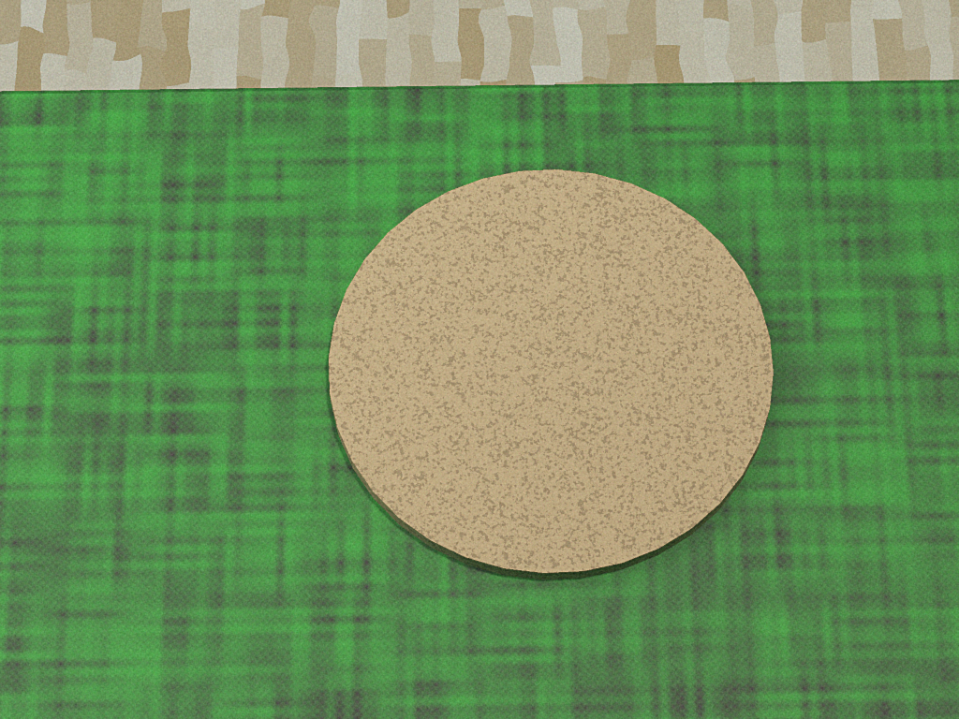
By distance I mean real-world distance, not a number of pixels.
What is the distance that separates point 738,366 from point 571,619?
0.066 m

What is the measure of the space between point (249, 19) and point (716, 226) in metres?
0.899

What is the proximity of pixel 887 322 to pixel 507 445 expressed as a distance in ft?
0.288

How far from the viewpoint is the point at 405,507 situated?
0.657 metres

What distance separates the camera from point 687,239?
683 mm

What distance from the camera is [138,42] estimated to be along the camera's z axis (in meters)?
1.556

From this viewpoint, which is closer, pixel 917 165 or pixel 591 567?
pixel 591 567

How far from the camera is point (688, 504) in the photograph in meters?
0.657

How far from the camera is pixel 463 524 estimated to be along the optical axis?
0.656m

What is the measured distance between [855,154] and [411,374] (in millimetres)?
112

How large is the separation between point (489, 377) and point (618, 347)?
0.028 metres

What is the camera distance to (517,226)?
685mm

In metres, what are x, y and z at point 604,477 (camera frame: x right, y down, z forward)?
(0.026, 0.025, 0.660)

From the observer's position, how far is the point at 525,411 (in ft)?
2.186

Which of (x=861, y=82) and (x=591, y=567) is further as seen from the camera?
(x=861, y=82)

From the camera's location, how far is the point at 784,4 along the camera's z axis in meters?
1.563

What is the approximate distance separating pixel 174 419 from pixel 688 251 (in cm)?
11.7

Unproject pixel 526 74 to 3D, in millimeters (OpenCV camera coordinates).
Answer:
(23, -140, 1547)

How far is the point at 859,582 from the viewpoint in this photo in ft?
2.145

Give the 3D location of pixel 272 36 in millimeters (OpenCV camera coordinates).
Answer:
(-102, -160, 1557)
